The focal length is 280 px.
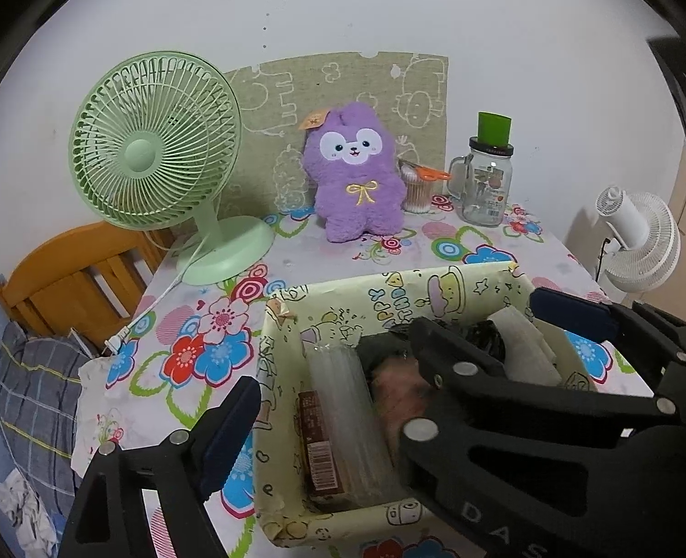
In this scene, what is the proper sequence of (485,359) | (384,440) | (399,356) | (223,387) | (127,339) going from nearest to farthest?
(485,359) → (384,440) → (399,356) → (223,387) → (127,339)

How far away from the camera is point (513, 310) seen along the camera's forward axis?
6.83 inches

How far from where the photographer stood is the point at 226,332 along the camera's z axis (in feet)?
0.99

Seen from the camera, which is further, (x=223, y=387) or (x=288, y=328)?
(x=223, y=387)

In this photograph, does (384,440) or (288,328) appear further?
(288,328)

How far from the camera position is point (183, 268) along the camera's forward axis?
0.38 meters

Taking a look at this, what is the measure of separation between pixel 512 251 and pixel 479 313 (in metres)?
0.21

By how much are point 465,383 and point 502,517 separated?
37 mm

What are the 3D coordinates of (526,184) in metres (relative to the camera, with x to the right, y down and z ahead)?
(0.413, -0.227, 0.517)

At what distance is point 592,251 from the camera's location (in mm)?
660

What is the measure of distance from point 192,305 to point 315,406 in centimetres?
26.3

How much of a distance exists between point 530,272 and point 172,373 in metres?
0.47

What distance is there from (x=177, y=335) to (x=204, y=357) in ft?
0.21

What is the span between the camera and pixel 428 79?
38.1 centimetres

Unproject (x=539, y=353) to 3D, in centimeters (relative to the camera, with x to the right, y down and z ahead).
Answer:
(12.4, 4.5, 14.2)

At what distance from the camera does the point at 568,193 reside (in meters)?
0.53

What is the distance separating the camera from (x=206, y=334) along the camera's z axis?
0.989 ft

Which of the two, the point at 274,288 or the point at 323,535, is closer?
the point at 323,535

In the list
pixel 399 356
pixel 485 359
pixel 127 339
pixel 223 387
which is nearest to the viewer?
pixel 485 359

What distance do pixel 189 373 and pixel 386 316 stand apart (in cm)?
21.8

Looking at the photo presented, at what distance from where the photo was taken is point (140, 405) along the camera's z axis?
0.23 m

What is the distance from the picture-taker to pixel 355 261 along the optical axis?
1.230 ft

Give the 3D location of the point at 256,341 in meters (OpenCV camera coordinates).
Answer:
(-0.094, 0.066, 0.287)
